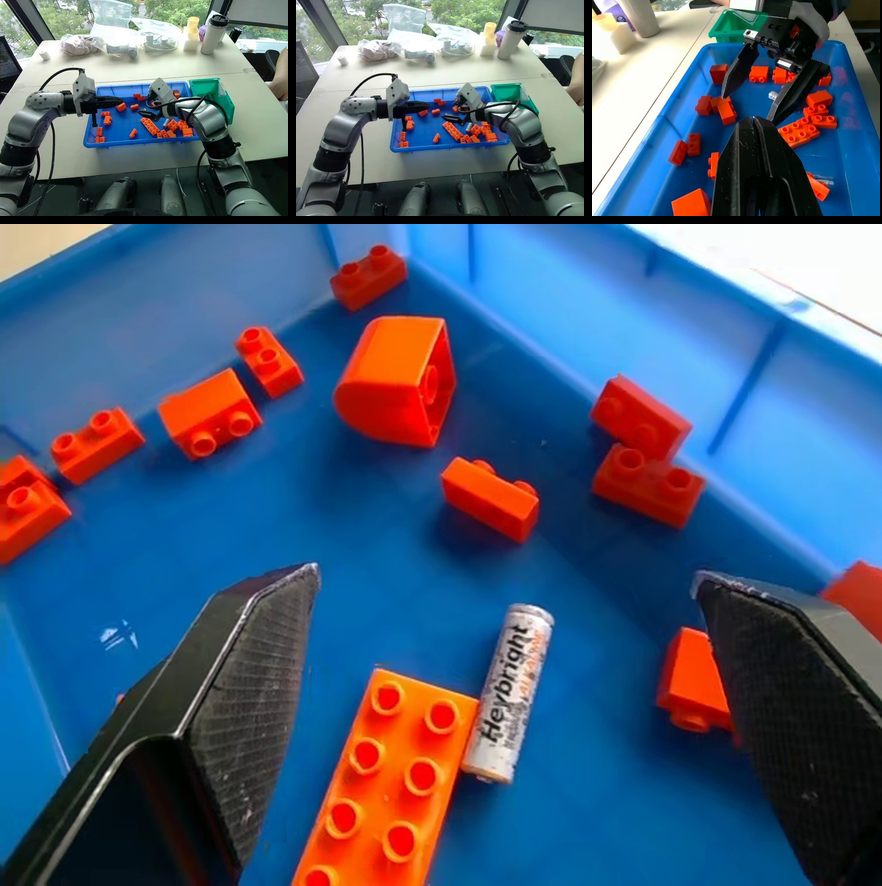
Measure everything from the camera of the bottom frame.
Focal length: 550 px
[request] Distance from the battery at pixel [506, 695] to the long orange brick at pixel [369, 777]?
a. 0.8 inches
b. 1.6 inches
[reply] b
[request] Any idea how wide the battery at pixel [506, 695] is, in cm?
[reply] 1.4 centimeters
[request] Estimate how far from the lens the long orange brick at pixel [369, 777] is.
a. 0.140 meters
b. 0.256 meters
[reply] a
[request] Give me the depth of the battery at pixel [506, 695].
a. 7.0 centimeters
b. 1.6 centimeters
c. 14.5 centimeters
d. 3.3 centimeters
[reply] c
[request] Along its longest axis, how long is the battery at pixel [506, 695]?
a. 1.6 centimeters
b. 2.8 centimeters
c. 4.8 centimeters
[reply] c
